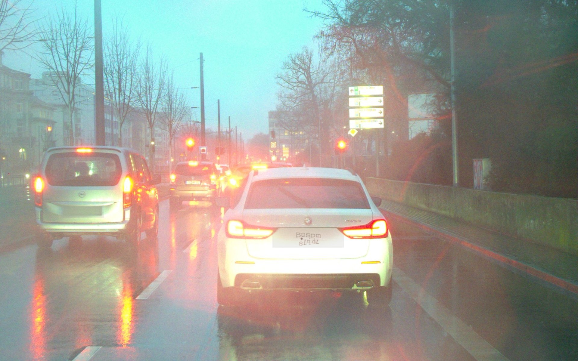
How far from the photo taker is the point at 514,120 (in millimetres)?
25411

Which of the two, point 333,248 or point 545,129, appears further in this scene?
point 545,129

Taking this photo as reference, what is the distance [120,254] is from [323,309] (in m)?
8.10

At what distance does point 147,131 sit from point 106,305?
2.99m

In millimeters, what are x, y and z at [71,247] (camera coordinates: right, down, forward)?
(-3619, 1184, 17323)

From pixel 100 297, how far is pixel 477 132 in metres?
16.7

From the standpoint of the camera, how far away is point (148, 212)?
17.5 meters

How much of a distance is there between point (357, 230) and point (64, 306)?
8.73 meters

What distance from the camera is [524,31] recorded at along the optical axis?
2357 cm

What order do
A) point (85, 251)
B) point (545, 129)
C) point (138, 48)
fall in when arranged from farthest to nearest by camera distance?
point (138, 48)
point (545, 129)
point (85, 251)

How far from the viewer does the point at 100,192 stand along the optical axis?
57.0 feet

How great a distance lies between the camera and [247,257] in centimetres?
996

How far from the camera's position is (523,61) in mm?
23354

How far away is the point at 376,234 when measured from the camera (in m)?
9.96

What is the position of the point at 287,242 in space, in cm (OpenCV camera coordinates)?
(1, 62, 990)

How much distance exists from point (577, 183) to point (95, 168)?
888 cm

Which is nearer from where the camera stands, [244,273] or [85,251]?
[244,273]

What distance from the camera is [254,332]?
32.4 ft

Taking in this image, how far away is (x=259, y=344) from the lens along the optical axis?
32.5ft

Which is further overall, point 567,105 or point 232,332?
point 567,105

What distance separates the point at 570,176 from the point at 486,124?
709 cm

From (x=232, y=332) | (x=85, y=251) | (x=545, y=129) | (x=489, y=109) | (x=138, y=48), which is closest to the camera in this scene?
(x=232, y=332)

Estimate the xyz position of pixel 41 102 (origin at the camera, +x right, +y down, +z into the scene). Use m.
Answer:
(-4.13, -1.25, 17.38)
